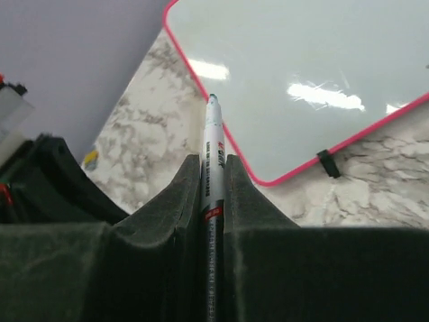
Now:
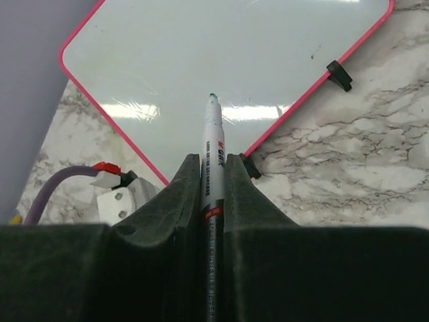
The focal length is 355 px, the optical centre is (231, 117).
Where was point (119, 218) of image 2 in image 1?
hidden
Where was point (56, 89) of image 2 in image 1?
[146, 40]
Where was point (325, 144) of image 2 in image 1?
[419, 162]
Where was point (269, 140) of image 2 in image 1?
[358, 142]
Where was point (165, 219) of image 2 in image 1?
on the gripper
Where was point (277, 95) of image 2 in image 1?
[379, 98]
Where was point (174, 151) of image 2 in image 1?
[257, 130]
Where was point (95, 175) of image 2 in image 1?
moved
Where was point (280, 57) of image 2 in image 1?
[392, 59]
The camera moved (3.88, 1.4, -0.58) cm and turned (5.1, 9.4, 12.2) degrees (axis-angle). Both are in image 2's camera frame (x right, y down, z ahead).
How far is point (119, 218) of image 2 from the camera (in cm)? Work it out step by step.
Same point in image 1: hidden, so can't triangulate
Depth ~ 25.6 cm
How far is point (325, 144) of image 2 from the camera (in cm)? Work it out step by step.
Same point in image 1: (419, 162)
Lens distortion: small
Without the rotation = (419, 162) rotated by (-5.1, -9.4, -12.2) degrees = (360, 157)
Parallax in x = 360 - 325 = 35 px
Pixels from centre = 360 - 231 = 129 px
Depth = (focal length * move right - pixels from centre * move ahead) / parallax = (355 * 3.88 - 129 * (-0.58)) / 35 = (1377.4 - (-74.82)) / 35 = 1452.22 / 35 = 41.5 cm
